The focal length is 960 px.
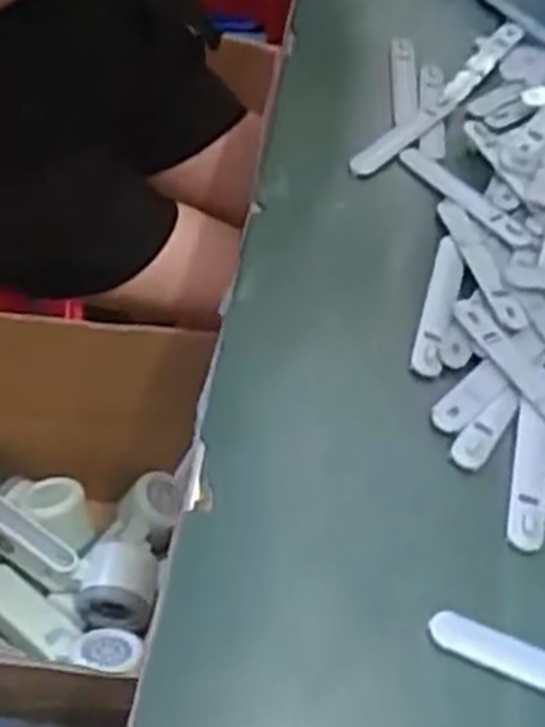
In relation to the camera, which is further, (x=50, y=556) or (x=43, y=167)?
(x=50, y=556)

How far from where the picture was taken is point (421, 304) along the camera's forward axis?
18.87 inches

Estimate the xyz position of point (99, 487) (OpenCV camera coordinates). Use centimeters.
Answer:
(-16.1, 11.6, 88.7)

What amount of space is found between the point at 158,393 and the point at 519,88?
359 mm

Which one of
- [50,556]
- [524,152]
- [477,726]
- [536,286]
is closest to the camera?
[477,726]

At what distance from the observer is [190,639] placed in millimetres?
358

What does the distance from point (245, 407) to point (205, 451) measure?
0.093 ft

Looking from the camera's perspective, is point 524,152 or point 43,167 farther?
point 43,167

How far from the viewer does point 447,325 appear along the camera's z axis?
46.8 centimetres

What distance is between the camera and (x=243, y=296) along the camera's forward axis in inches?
18.52

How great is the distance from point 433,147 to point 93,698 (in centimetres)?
39.2

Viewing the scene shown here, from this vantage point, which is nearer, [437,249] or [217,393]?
[217,393]

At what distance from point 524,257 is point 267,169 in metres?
0.144

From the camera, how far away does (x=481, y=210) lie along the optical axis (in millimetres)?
523

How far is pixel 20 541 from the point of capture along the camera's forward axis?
2.426ft

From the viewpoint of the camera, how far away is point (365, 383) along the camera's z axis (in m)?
0.447

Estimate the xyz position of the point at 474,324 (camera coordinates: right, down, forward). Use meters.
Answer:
(0.096, -0.019, 0.469)

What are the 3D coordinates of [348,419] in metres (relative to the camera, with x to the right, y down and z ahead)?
(0.034, 0.025, 0.433)

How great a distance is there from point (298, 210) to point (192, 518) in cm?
19.8

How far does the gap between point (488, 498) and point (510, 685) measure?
79mm

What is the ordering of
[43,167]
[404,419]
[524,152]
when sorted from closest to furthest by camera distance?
[404,419] < [524,152] < [43,167]

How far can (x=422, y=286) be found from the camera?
0.488 meters

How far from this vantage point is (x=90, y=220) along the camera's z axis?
717 millimetres
